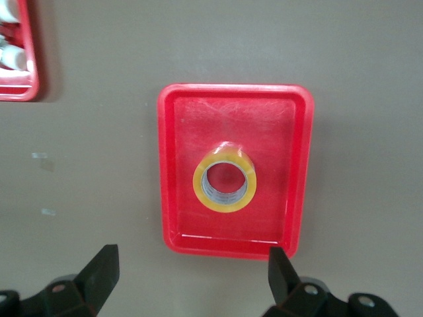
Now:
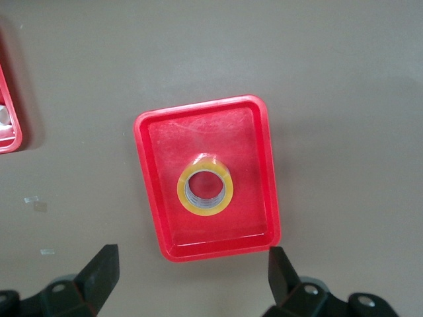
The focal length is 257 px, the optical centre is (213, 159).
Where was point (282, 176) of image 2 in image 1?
[313, 184]
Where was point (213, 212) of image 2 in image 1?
[228, 209]
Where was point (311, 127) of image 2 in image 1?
[360, 137]
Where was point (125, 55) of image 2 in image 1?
[163, 13]
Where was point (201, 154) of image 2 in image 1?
[227, 143]
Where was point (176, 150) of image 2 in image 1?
[200, 133]
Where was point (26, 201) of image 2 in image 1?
[34, 156]
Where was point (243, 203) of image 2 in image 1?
[262, 205]
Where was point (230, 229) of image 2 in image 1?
[242, 230]
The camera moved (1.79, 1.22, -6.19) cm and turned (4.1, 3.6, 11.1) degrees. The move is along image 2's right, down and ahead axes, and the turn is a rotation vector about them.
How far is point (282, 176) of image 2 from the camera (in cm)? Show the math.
Same point in image 1: (313, 184)
Lens distortion: small
With the camera's turn undone = (313, 184) rotated by (-4.1, -3.6, -11.1) degrees = (300, 184)
Shift in x = 300 - 282 = 18 px
Pixels from centre = 300 - 213 = 87 px
Depth = (focal length × move right - pixels from centre × move ahead) / shift = (257 × 1.79 - 87 × (-6.19)) / 18 = (460.03 - (-538.53)) / 18 = 998.56 / 18 = 55.5 cm
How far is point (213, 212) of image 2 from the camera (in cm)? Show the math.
Same point in image 1: (228, 209)
Lens distortion: small
With the camera's turn undone = (228, 209) rotated by (-4.1, -3.6, -11.1) degrees = (223, 226)
Shift in y = 226 - 212 = 14 px
Pixels from centre = 226 - 159 = 67 px
Depth = (focal length × move down - pixels from centre × move ahead) / shift = (257 × 1.22 - 67 × (-6.19)) / 14 = (313.54 - (-414.73)) / 14 = 728.27 / 14 = 52.0 cm
